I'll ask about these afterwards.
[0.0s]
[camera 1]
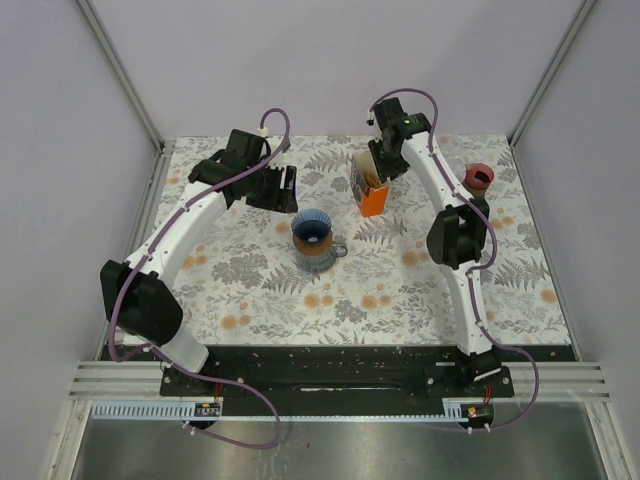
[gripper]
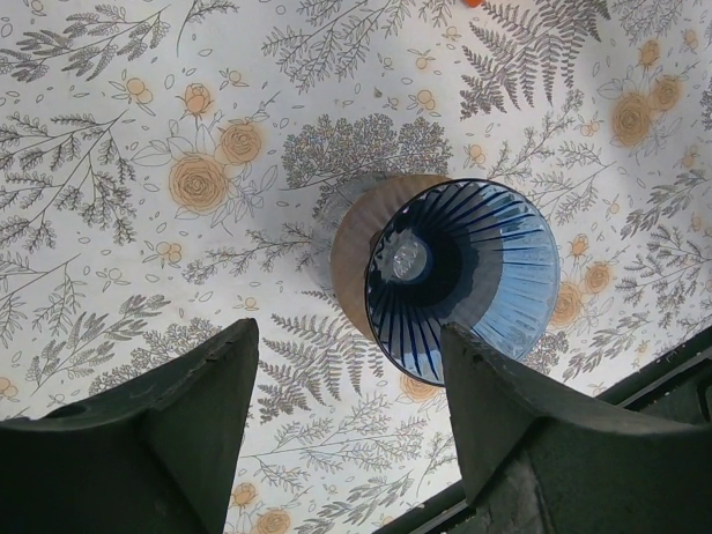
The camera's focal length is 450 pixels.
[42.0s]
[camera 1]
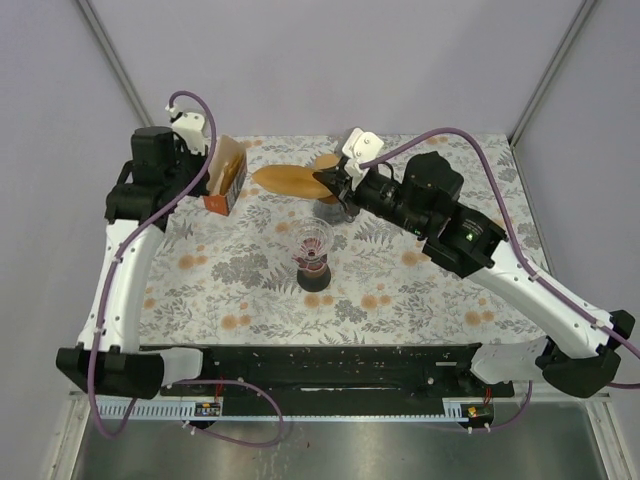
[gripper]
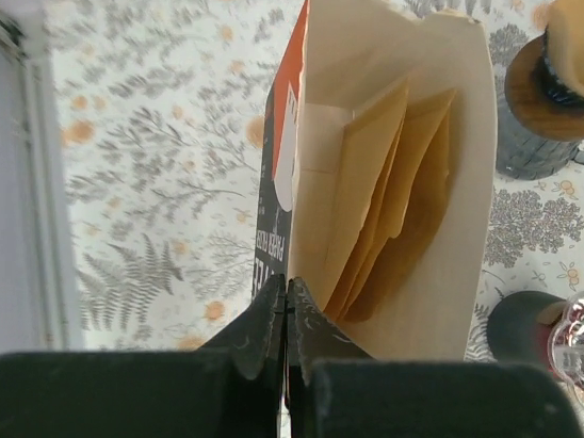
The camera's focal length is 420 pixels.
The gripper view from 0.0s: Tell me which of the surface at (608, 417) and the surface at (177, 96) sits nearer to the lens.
The surface at (608, 417)
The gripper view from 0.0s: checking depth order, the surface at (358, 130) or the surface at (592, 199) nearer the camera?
The surface at (358, 130)
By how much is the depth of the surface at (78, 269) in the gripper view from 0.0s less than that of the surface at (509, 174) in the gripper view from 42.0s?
141 mm
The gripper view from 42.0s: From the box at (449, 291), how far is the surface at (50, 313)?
485 mm
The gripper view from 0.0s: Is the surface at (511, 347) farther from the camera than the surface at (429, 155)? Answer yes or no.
No
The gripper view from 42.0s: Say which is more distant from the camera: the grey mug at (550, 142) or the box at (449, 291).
The grey mug
